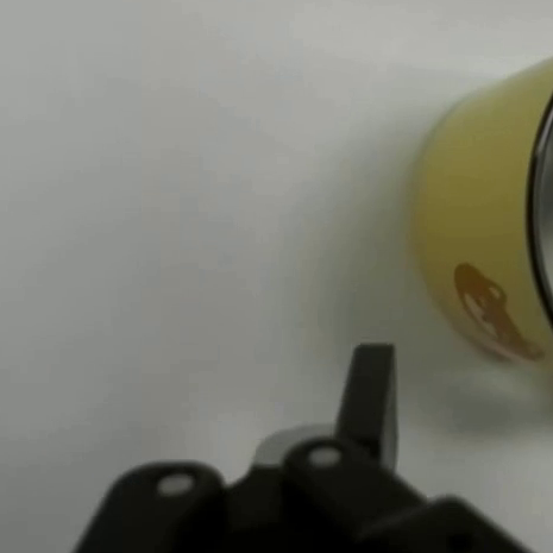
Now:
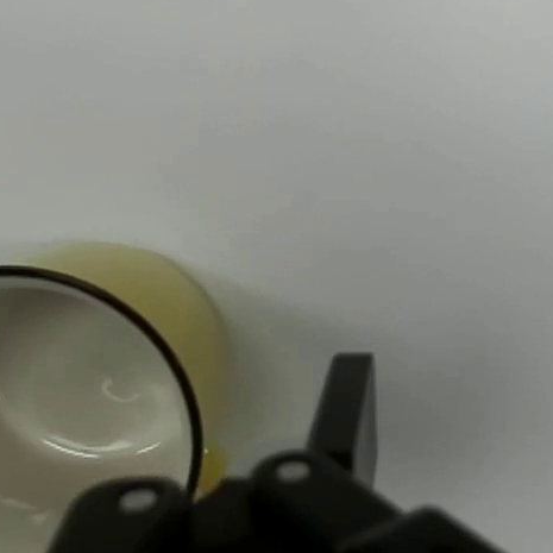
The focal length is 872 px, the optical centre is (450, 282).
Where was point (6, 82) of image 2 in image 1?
out of view
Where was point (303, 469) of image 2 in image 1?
on the gripper
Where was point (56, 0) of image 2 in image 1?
out of view
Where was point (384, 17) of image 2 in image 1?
out of view
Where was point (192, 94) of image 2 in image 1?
out of view
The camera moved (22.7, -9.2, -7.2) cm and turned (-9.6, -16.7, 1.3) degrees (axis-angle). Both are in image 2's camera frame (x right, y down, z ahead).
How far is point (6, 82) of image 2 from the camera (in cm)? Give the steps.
Same point in image 1: out of view, so can't triangulate
Depth ≈ 29.2 cm
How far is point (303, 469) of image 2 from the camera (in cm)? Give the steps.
Same point in image 1: it moves with the camera, so can't triangulate
Depth ≈ 11.5 cm
